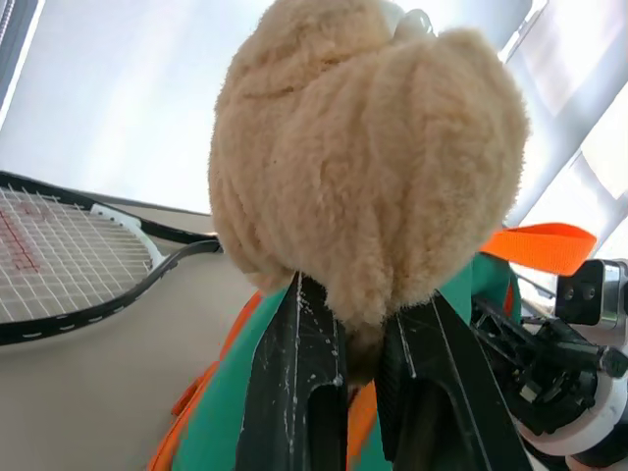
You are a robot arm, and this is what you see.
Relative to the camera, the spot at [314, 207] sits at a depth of 64 millimetres.
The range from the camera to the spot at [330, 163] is 61 millimetres.
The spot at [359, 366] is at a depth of 69 millimetres.
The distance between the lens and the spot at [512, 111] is 62 millimetres.
